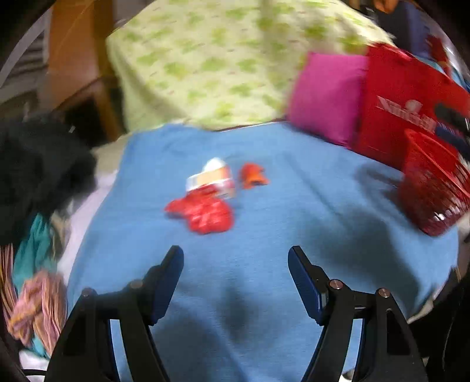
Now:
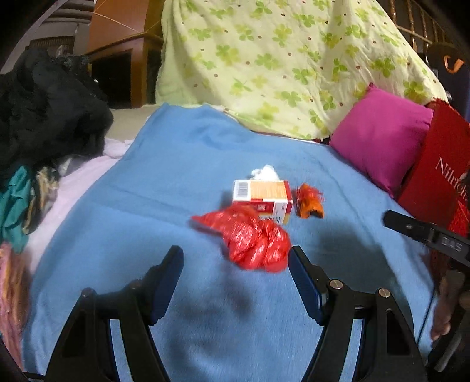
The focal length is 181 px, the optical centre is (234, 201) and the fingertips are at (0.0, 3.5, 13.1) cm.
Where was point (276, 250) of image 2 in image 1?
[216, 216]
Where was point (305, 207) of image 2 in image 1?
[247, 180]
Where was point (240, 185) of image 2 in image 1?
[193, 179]
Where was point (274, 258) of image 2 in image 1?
[216, 221]
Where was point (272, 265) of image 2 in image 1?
[217, 226]
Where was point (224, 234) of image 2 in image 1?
[185, 214]
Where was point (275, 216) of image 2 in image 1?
[223, 193]
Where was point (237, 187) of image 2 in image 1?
[191, 181]
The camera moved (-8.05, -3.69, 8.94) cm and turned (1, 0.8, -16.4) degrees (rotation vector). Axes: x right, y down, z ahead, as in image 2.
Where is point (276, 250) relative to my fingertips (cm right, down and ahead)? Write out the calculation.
Match in image 1: (216, 216)
Lens distortion: small
Without the rotation = (216, 216) rotated by (-1, -0.8, 16.4) degrees = (209, 213)
Shift in x = 209 - 276 = -67 px
Pixels from centre = 209 - 234 = -25 px
Depth = (focal length * move right - pixels from centre * move ahead) / shift = (181 * (-8.05) - (-25) * 8.94) / (-67) = (-1457.05 - (-223.5)) / (-67) = -1233.55 / (-67) = 18.4 cm
Right of the camera ≈ 4.5 cm
Down from the camera ≈ 5.3 cm
From the fingertips = (right, down, depth) - fingertips = (4.5, 5.3, 18.4) - (0.0, 3.5, 13.1) = (4.5, 1.8, 5.3) cm
If I closed now, would that point be between the fingertips? no
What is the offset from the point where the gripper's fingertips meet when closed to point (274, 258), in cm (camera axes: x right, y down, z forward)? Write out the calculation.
Match in image 1: (216, 221)
Lens distortion: small
Without the rotation = (216, 221) rotated by (-1, -0.8, 16.4) degrees = (208, 218)
Shift in x = 208 - 274 = -66 px
Pixels from centre = 208 - 234 = -26 px
Depth = (focal length * move right - pixels from centre * move ahead) / shift = (181 * (-8.05) - (-26) * 8.94) / (-66) = (-1457.05 - (-232.44)) / (-66) = -1224.61 / (-66) = 18.6 cm
Right of the camera ≈ 4.3 cm
Down from the camera ≈ 6.2 cm
From the fingertips = (right, down, depth) - fingertips = (4.3, 6.2, 18.6) - (0.0, 3.5, 13.1) = (4.3, 2.7, 5.5) cm
If I closed now, would that point be between the fingertips? no
